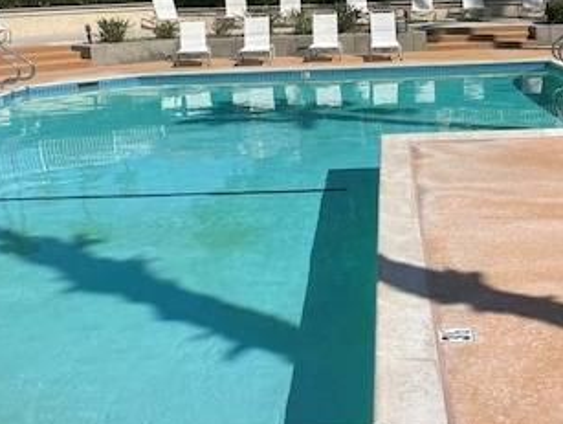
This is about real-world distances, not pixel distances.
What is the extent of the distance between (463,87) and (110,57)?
777 centimetres

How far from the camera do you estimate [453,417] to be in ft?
11.0

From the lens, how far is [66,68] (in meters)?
18.2

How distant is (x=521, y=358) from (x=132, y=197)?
5.76 meters

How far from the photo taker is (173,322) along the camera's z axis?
5961 millimetres

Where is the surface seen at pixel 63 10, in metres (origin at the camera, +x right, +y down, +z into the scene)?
(-5.60, -5.24, 22.95)

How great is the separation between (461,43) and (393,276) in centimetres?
1485

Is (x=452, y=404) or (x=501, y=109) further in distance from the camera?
(x=501, y=109)

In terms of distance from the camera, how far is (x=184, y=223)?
7.95 m

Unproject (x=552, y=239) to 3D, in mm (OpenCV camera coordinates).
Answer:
(1708, 179, 5346)

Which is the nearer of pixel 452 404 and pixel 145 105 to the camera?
pixel 452 404

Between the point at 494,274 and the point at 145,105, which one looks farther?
the point at 145,105

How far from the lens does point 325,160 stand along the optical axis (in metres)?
9.83

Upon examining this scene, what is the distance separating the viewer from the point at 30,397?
202 inches

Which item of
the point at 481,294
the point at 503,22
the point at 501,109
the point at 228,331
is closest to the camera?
the point at 481,294

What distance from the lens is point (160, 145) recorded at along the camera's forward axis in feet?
37.2

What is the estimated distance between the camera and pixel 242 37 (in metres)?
18.6

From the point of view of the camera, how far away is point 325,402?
4.74 m

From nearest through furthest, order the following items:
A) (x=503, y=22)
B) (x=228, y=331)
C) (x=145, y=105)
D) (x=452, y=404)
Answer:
(x=452, y=404) → (x=228, y=331) → (x=145, y=105) → (x=503, y=22)

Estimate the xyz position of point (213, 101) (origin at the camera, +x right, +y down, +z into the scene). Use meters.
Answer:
(-1.12, -1.84, 14.60)

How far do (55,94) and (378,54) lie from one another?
628cm

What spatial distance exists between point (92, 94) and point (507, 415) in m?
13.4

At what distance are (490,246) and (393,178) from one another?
5.72ft
